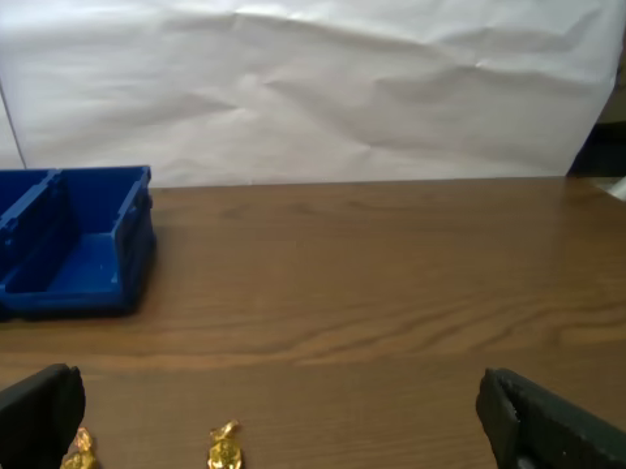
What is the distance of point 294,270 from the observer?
0.432 meters

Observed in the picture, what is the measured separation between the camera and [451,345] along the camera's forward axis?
1.147 ft

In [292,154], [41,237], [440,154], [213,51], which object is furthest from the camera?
[440,154]

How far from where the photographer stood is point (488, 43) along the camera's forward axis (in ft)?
1.871

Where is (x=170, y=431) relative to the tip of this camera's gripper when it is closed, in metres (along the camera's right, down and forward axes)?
(-0.085, 0.095, 0.167)

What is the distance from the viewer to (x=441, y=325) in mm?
371

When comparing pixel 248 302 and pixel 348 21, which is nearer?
pixel 248 302

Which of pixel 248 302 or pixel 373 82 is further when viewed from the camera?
pixel 373 82

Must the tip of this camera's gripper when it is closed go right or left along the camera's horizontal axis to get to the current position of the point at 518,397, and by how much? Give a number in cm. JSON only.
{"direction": "right", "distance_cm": 4.8}

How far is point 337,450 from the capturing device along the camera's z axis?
0.863 feet

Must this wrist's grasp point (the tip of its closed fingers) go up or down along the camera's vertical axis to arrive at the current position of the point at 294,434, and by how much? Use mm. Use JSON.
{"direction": "down", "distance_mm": 97}

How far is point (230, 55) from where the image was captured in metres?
0.519

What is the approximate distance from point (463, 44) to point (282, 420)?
0.513 meters

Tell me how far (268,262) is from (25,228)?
0.733 ft

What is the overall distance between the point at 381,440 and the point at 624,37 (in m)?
0.644

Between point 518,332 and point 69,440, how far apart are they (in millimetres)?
359

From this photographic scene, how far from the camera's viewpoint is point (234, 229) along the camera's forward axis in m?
0.496

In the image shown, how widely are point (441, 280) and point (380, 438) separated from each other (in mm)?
195

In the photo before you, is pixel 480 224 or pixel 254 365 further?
pixel 480 224

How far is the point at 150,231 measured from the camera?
42.9 centimetres

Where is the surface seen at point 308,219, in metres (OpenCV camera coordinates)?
(-0.006, -0.018, 0.527)

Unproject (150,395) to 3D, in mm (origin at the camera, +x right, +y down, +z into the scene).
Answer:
(-113, 113, 289)

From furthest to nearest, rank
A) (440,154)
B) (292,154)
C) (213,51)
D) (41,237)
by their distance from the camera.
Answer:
(440,154)
(292,154)
(213,51)
(41,237)

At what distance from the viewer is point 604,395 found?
31.4 cm

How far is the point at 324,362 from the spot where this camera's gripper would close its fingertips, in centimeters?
23.7

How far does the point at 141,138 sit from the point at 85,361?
330 millimetres

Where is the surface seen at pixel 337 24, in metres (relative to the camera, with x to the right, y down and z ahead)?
(0.029, -0.257, 0.525)
